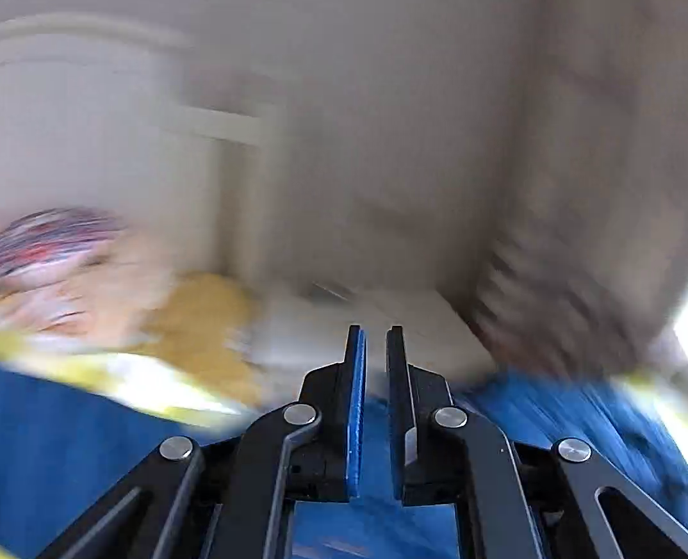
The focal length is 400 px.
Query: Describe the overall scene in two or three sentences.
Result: A black two-fingered gripper points toward a bed with blue and yellow bedding and a white headboard. A mustard-coloured item and some patterned fabric lie on the left, with a pale flat-topped surface near the middle and a curtain-like drape on the right. The background is blurred, as if the camera was moving.
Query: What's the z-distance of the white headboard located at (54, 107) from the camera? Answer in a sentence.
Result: The camera sees the white headboard located at (54, 107) at a depth of 789 mm.
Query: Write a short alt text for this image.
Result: A black robotic gripper in front of a blurry bedroom scene with blue bedding.
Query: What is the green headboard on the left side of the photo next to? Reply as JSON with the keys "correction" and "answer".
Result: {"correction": "The headboard is white, not green.", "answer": "It is next to a plain greyish wall."}
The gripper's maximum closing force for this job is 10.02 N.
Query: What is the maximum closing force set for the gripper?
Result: 10.02 N
